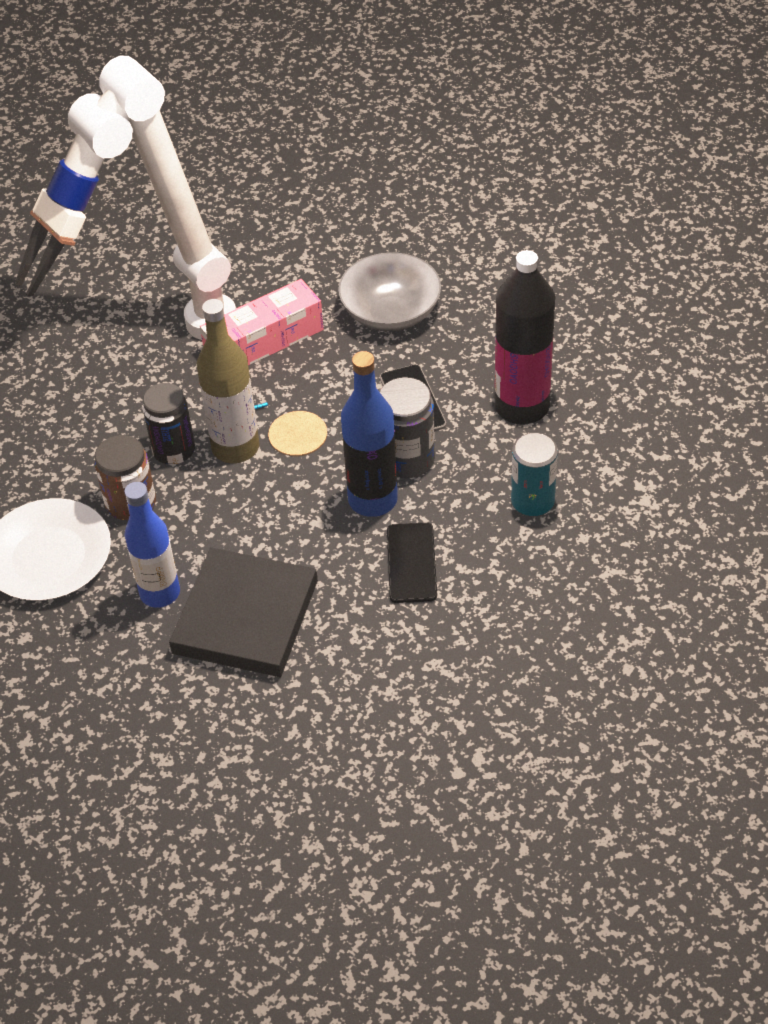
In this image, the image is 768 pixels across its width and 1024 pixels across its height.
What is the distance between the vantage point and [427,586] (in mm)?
2480

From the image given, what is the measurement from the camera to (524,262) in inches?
97.05

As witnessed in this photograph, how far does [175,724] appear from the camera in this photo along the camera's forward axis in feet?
7.734

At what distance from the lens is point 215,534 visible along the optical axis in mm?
2568

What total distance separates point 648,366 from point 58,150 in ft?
3.910

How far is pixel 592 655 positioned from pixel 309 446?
0.576 metres

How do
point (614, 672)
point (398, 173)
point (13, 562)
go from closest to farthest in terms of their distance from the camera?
point (614, 672) → point (13, 562) → point (398, 173)

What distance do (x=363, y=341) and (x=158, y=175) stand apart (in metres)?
0.460

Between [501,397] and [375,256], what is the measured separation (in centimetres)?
37.7

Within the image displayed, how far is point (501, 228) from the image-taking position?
2.977m

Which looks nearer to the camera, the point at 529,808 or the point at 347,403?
the point at 529,808

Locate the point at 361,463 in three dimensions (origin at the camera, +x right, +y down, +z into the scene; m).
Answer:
(-0.033, -0.071, 2.485)

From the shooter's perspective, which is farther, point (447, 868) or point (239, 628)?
point (239, 628)

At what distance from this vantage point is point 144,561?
7.876 ft

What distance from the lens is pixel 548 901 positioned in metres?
2.167

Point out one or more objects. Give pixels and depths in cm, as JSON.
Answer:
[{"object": "jar", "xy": [121, 470], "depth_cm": 250.3}, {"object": "phone", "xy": [411, 562], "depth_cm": 250.9}]

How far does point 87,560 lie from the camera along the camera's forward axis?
2.537m

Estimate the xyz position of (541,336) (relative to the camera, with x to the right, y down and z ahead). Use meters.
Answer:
(0.235, -0.262, 2.543)
